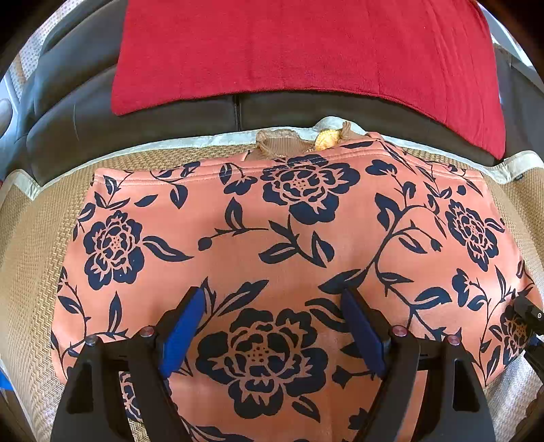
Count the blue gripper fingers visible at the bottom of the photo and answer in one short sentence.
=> There are two blue gripper fingers.
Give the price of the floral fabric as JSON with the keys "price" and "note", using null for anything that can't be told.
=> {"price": null, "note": "The photo doesn't show what the fabric cost."}
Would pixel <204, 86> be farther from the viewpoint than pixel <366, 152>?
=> yes
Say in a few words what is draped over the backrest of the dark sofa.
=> A plain red cloth.
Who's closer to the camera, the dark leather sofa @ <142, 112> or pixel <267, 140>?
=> pixel <267, 140>
